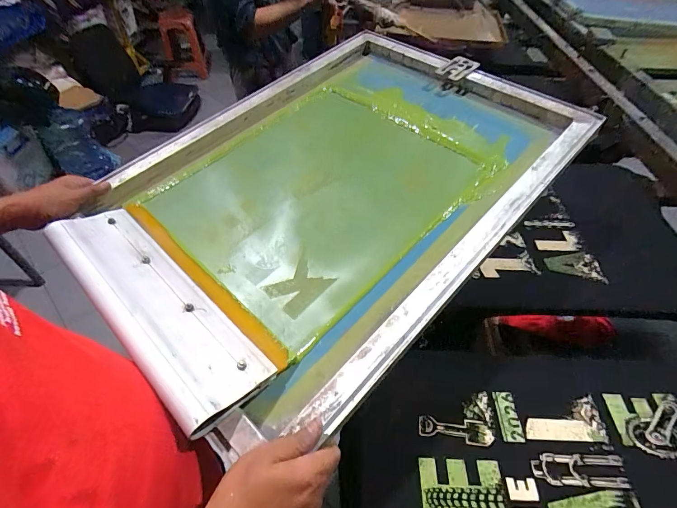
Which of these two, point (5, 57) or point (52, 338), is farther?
point (5, 57)

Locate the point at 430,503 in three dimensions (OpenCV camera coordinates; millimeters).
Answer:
(102, 276, 397)

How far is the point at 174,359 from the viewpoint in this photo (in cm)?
35.8

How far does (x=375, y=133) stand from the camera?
658 mm

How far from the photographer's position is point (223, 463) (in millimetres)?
334

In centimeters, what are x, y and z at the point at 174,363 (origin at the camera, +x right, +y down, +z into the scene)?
(-16.2, 10.8, 35.5)

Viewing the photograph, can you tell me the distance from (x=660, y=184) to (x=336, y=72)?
72.6cm

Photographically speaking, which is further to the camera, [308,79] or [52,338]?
[308,79]

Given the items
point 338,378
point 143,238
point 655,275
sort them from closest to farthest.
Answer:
1. point 338,378
2. point 143,238
3. point 655,275

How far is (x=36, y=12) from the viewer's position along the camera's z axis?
2031 mm

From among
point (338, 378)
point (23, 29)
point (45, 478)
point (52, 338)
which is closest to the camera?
point (45, 478)

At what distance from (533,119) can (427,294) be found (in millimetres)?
411

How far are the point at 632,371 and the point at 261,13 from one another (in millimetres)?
1390

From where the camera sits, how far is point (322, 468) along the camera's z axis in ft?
1.009

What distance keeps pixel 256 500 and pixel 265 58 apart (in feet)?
4.885

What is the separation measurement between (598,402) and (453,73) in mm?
581

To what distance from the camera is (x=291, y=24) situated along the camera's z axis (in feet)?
4.147

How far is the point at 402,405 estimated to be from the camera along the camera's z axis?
0.466 m

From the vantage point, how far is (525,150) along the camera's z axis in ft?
1.878

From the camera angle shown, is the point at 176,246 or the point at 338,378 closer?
the point at 338,378

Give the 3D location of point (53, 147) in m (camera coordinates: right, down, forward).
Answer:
(-1.611, -0.602, 2.031)

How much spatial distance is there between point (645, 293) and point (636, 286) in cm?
1.7

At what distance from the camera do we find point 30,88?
1.889 metres
